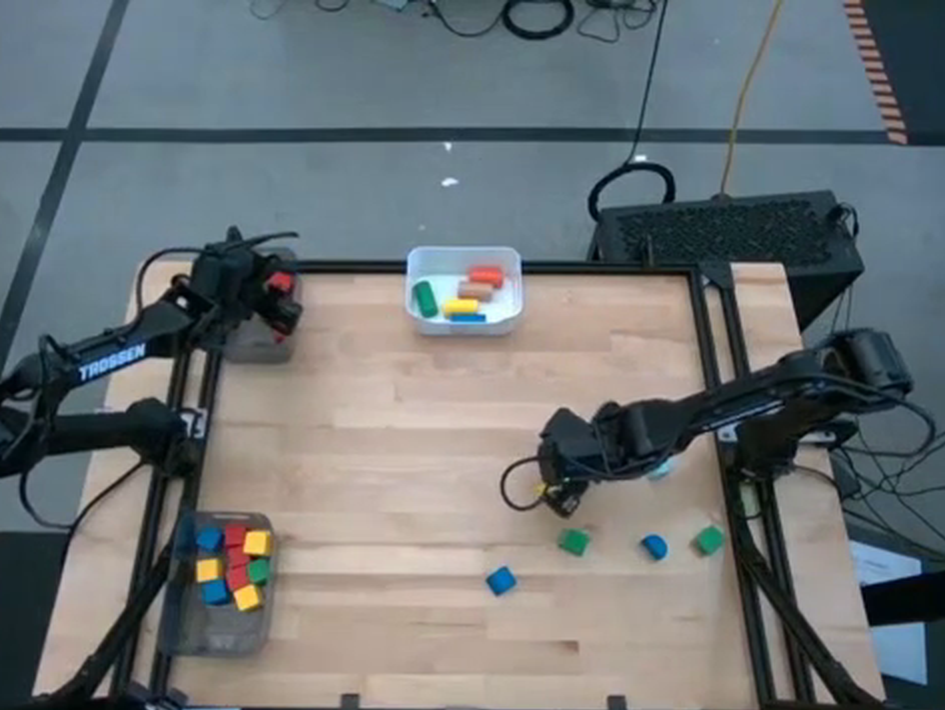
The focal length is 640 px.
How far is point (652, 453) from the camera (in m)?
0.736
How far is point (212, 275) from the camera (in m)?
0.861
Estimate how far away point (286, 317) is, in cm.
98.9
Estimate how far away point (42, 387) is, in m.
0.685
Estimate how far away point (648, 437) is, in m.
0.743
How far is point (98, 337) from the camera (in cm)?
76.5
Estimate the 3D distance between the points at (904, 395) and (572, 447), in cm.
35.1
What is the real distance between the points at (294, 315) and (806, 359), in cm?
69.5
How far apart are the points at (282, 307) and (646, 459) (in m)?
0.578
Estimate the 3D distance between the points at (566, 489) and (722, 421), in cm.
26.1
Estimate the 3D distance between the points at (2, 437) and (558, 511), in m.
0.672
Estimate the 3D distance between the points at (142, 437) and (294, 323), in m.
0.271
